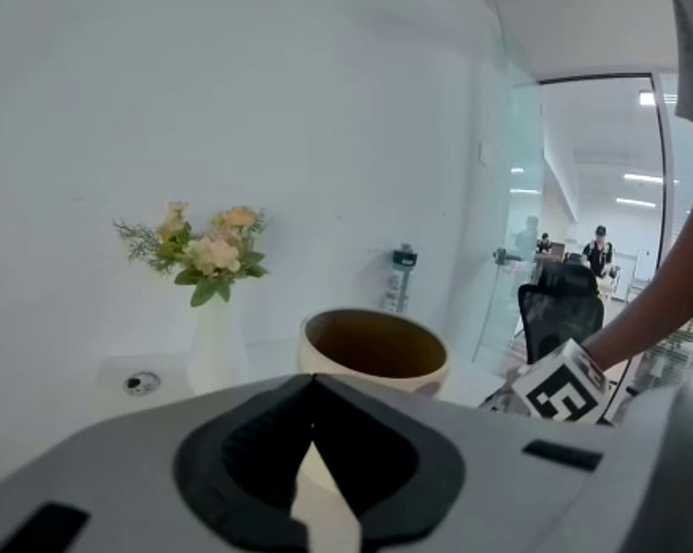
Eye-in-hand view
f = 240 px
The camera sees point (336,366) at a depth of 21 cm.
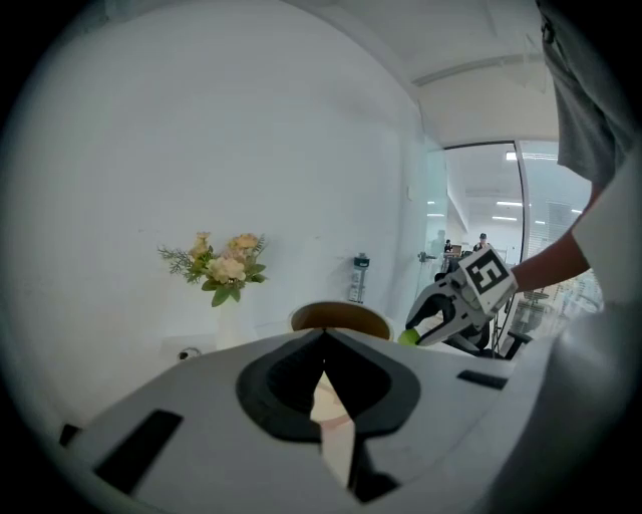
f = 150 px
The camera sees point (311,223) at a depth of 54 cm.
